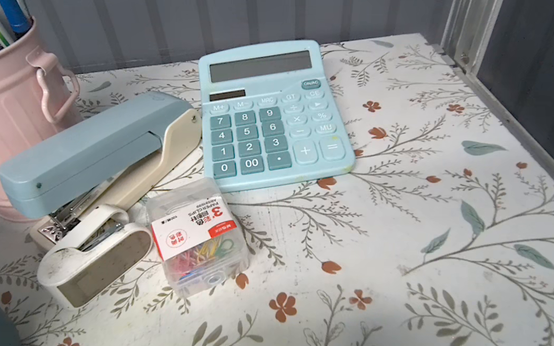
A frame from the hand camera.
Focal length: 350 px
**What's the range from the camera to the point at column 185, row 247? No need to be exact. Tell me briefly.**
The camera is 209 millimetres from the point at column 185, row 247.

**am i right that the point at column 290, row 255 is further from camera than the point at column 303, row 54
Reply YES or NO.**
NO

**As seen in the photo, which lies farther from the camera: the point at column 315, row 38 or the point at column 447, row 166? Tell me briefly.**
I think the point at column 315, row 38.

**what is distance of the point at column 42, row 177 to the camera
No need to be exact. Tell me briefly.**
211 millimetres or so.

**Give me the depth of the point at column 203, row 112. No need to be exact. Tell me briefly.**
The camera is 317 millimetres from the point at column 203, row 112.

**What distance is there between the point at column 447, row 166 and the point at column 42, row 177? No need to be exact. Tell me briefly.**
Best guess: 284 millimetres.

